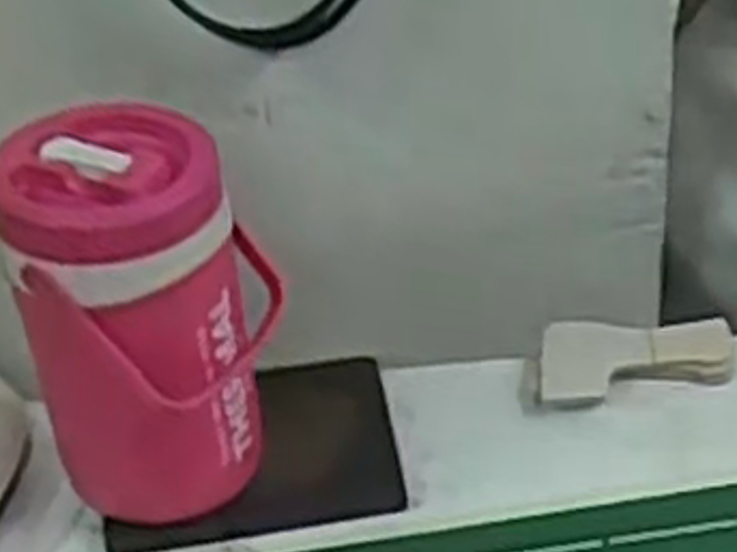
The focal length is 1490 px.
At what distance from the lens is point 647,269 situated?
1313 mm

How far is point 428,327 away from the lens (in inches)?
52.40

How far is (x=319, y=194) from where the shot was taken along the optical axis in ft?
4.04

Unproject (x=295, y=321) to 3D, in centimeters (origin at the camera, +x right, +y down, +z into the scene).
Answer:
(-6.1, 4.0, 131.6)

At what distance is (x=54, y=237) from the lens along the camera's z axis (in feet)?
2.93

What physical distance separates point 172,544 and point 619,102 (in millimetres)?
489

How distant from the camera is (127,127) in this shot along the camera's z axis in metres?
0.94

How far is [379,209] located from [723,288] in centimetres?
32.1

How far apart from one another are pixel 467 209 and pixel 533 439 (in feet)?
0.71

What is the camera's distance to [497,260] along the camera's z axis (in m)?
1.28

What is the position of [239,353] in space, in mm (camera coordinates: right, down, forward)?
(-81, 51, 984)

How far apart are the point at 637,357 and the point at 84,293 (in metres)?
0.43

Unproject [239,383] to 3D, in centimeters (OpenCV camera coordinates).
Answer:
(-8.3, 7.1, 100.2)

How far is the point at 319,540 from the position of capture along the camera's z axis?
1034mm

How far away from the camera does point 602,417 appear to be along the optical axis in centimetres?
110.9

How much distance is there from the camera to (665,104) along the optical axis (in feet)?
4.00
